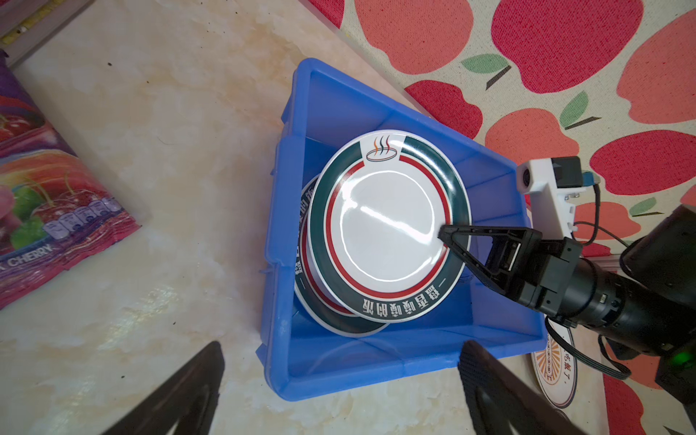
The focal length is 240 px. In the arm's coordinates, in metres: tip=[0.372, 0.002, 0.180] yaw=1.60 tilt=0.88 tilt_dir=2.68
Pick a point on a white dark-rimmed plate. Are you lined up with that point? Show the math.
White dark-rimmed plate: at (390, 192)
Where the gripper would land if lowered vertically: (283, 328)
Error right in the picture ≈ 0.110 m
Error up in the picture ≈ 0.112 m
Picture right, in the arm's axes = (cos(yaw), sin(yaw)) = (cos(1.60), sin(1.60)) = (-0.029, 1.000)
Picture up, in the arm's axes = (-sin(yaw), cos(yaw)) = (-1.000, -0.029)
Move = error right × picture right + error up × picture up = 0.110 × (-0.029, 1.000) + 0.112 × (-1.000, -0.029) = (-0.115, 0.107) m
New position = tip + move = (0.372, 0.002) + (-0.115, 0.107) = (0.257, 0.109) m
Distance to move = √((-0.115)² + 0.107²) = 0.157 m
Lined up (within 0.02 m)? 0.157 ≥ 0.02, so no
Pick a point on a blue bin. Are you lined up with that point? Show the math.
Blue bin: at (315, 363)
Where the gripper would land if lowered vertically: (283, 328)
Error right in the picture ≈ 0.034 m
Error up in the picture ≈ -0.028 m
Picture right, in the arm's axes = (cos(yaw), sin(yaw)) = (cos(1.60), sin(1.60)) = (-0.029, 1.000)
Picture up, in the arm's axes = (-sin(yaw), cos(yaw)) = (-1.000, -0.029)
Move = error right × picture right + error up × picture up = 0.034 × (-0.029, 1.000) + (-0.028) × (-1.000, -0.029) = (0.027, 0.035) m
New position = tip + move = (0.372, 0.002) + (0.027, 0.035) = (0.399, 0.037) m
Distance to move = √(0.027² + 0.035²) = 0.044 m
Lined up (within 0.02 m)? 0.044 ≥ 0.02, so no
